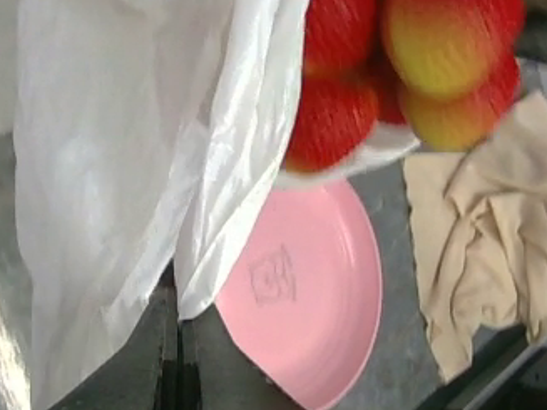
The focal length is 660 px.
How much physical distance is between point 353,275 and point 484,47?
0.378 meters

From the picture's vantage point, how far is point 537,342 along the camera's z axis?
29.32 inches

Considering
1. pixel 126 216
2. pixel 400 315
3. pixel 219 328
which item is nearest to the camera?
pixel 219 328

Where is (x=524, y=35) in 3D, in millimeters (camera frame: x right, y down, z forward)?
(81, -55, 227)

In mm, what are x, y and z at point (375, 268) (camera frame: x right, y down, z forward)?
(81, 52, 542)

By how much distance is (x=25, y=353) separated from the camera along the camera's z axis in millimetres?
364

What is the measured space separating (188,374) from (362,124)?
122 mm

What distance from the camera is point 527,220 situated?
0.685 meters

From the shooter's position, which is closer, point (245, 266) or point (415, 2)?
point (415, 2)

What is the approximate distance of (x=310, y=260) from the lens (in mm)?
521

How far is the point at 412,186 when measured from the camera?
63.4 cm

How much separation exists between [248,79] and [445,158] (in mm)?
579

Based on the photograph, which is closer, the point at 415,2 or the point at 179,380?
the point at 179,380

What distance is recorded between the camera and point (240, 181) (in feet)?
0.420

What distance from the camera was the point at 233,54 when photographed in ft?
0.404

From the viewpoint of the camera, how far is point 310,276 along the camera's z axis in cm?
52.0

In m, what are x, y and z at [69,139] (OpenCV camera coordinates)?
(-0.049, -0.016, 0.153)

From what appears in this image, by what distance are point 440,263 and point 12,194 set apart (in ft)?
1.377

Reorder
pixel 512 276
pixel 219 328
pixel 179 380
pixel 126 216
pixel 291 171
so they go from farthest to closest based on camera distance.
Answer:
pixel 512 276
pixel 291 171
pixel 126 216
pixel 219 328
pixel 179 380

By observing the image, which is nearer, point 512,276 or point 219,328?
point 219,328

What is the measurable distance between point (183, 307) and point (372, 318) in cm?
43.0

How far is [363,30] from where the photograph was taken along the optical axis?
18.5 centimetres

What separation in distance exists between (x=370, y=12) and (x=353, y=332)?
1.238ft
